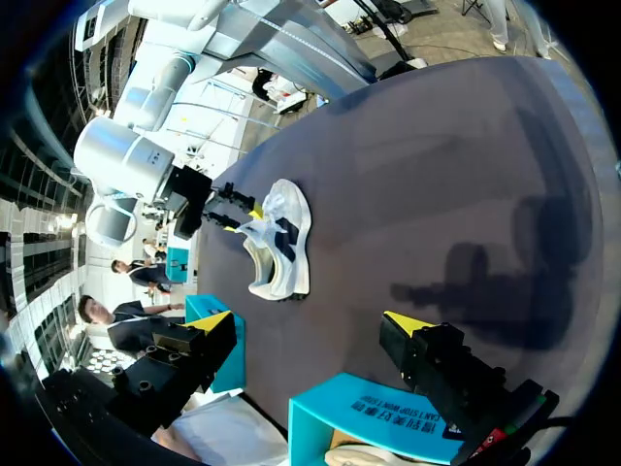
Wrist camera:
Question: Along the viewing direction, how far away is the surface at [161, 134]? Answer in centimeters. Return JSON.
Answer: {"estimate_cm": 325.4}

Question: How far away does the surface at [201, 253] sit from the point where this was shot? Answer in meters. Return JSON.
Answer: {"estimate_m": 1.091}

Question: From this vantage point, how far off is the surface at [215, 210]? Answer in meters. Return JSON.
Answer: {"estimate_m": 0.973}

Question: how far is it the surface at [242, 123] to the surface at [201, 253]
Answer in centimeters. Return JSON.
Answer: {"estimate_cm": 269.5}

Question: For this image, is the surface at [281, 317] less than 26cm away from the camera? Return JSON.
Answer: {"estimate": false}

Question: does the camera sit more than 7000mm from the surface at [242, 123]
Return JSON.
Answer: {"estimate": false}

